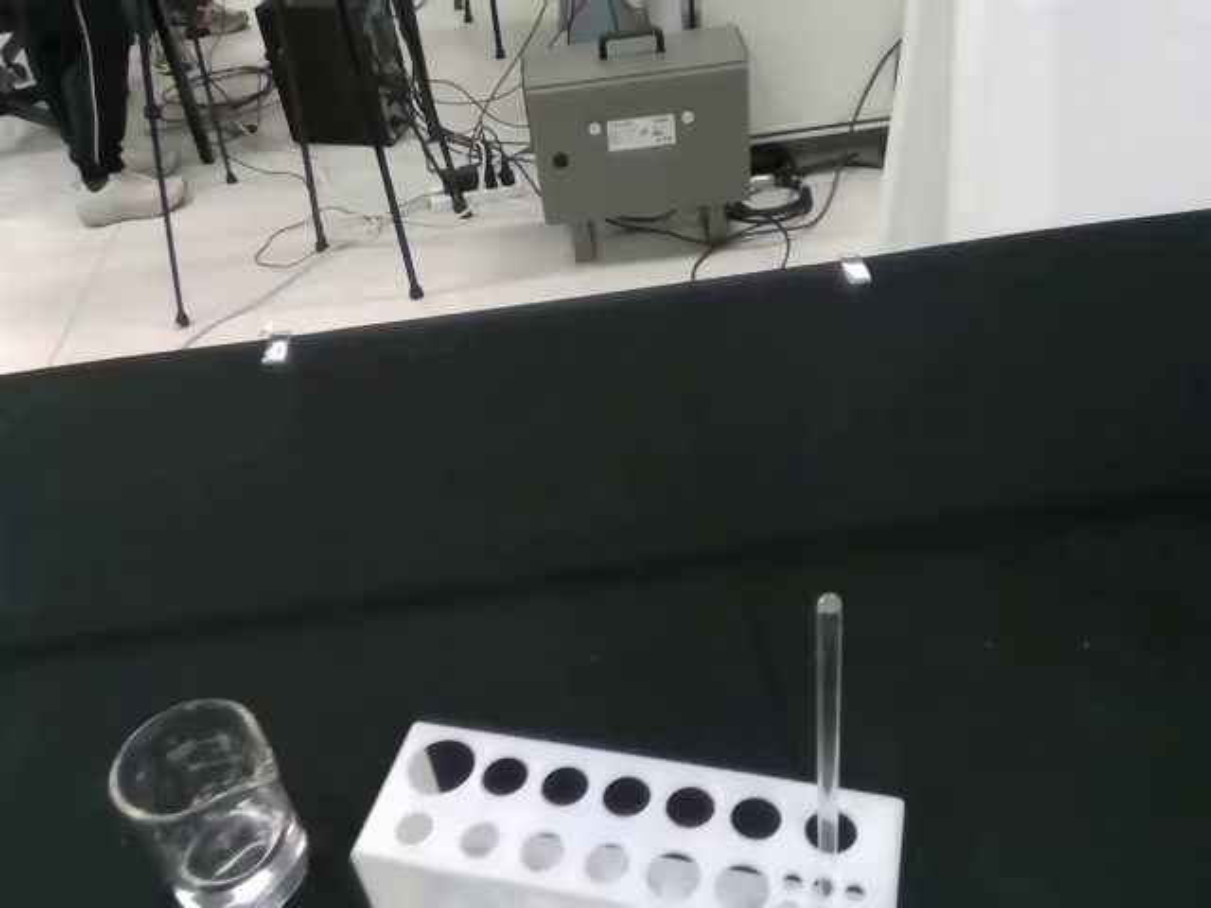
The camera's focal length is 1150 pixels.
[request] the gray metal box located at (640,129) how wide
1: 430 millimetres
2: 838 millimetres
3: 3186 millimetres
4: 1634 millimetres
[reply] 1: 430 millimetres
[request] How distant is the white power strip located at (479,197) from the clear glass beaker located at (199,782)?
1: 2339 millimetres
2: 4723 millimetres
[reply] 1: 2339 millimetres
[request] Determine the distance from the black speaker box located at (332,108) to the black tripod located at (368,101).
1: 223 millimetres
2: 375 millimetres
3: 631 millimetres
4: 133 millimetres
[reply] 1: 223 millimetres
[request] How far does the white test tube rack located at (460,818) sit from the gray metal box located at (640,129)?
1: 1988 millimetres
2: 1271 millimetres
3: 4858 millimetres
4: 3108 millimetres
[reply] 1: 1988 millimetres
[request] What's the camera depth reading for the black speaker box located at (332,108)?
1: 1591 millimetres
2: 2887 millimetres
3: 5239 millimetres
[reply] 2: 2887 millimetres
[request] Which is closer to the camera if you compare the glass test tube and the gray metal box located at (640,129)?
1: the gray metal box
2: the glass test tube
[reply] 2: the glass test tube
